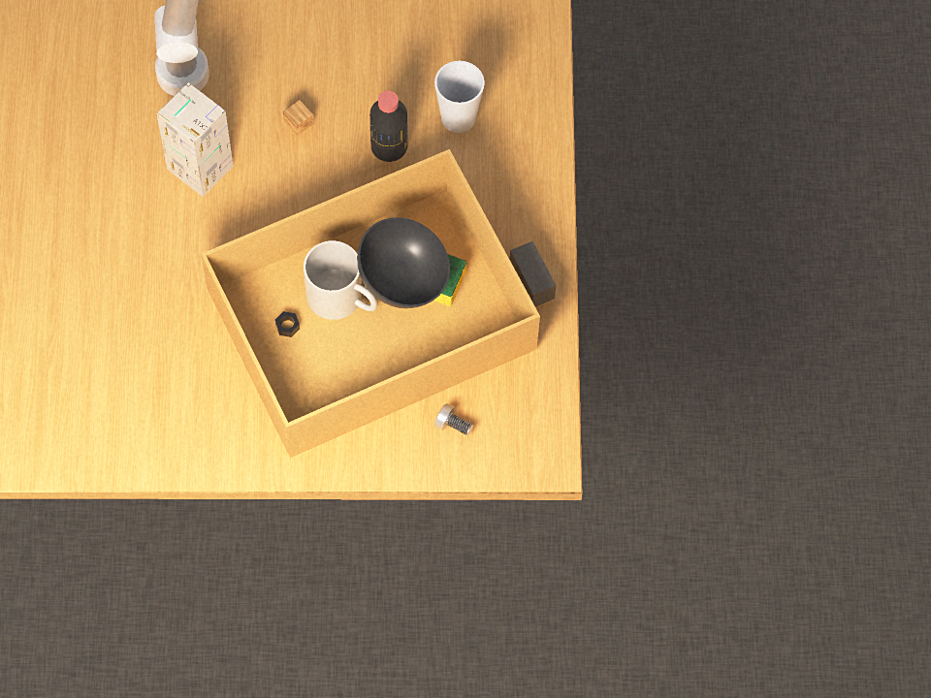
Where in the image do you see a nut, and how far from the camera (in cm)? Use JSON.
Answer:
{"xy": [287, 317], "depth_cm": 389.1}

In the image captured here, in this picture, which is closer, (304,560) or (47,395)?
(47,395)

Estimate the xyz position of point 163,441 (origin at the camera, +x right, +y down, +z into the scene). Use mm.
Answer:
(-439, 135, 3824)

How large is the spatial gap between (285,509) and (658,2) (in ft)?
4.20

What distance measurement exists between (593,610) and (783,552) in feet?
1.19

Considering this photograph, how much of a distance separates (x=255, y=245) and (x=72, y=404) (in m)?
0.35

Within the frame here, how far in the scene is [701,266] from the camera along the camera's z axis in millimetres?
4966

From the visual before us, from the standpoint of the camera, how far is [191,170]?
3.92 meters

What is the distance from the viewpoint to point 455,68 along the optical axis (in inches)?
156.22

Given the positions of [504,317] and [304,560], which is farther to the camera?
[304,560]

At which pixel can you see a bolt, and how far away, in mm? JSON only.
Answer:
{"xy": [452, 420], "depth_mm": 3815}

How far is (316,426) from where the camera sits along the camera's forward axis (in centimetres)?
375.5

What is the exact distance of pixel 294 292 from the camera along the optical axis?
12.858 feet

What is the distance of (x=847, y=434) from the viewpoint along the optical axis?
15.859 feet

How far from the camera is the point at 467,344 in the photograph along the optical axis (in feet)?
12.34

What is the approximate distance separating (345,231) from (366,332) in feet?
0.55

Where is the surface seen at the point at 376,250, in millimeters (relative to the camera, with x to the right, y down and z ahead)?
(-130, -145, 3862)

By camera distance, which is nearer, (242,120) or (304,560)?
(242,120)

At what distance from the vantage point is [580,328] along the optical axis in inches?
193.33
